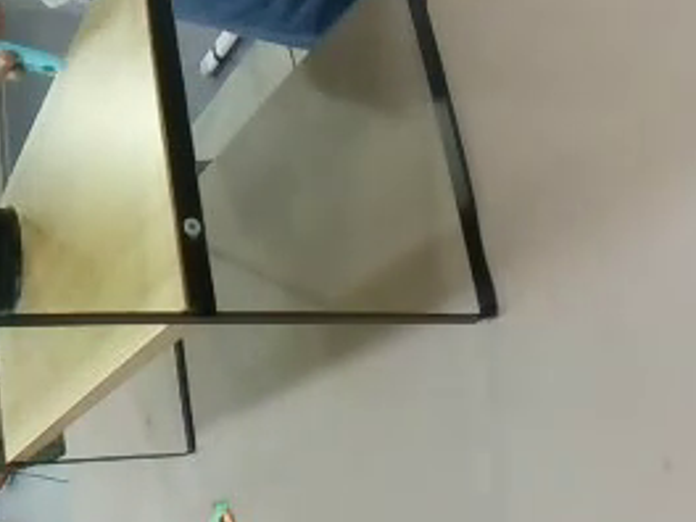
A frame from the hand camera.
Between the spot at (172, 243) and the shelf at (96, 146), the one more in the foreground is the spot at (172, 243).
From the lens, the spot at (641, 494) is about 38.0cm away.
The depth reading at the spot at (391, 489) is 53.9cm.
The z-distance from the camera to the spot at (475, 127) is 48.4cm.
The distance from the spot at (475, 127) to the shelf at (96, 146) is 19.5cm.
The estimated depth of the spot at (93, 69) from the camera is 48.3cm.
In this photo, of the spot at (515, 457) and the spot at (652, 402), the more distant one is the spot at (515, 457).
